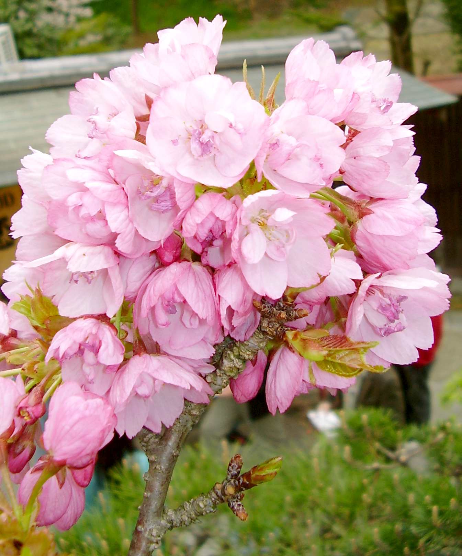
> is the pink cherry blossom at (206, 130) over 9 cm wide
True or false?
false
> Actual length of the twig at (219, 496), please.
5.8 cm
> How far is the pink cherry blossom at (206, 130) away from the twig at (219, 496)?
14.1 cm
